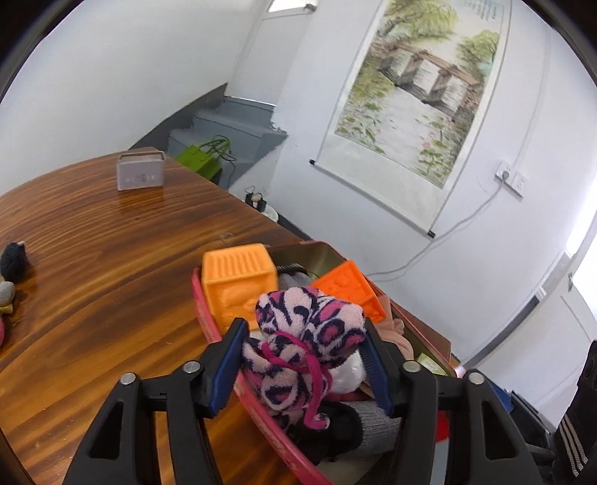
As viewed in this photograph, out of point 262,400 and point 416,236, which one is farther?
point 416,236

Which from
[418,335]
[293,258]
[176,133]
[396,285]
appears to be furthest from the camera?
[176,133]

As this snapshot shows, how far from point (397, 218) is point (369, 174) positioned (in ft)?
0.86

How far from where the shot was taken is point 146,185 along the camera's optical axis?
376 millimetres

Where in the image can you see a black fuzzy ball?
(13, 261)

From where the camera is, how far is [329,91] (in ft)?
3.38

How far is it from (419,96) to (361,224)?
0.76 metres

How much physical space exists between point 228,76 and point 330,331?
2.25 metres

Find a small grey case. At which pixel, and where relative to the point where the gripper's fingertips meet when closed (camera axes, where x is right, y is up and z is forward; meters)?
(140, 172), offset (-0.324, 0.215, 0.221)

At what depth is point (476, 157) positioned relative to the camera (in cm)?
71.7

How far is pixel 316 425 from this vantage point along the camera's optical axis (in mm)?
102

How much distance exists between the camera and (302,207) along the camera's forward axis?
141.1 cm

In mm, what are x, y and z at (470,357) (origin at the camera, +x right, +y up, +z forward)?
(950, -538, 962)

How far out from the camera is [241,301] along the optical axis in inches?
6.58

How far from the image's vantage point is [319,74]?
1.01 m

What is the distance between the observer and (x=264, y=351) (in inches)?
3.83

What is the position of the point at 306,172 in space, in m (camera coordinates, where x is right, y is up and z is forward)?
(0.025, 0.542, 1.309)

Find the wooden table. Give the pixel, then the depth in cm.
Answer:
(112, 261), 22.4 cm

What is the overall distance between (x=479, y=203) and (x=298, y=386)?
1.09m

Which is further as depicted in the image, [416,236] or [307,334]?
[416,236]
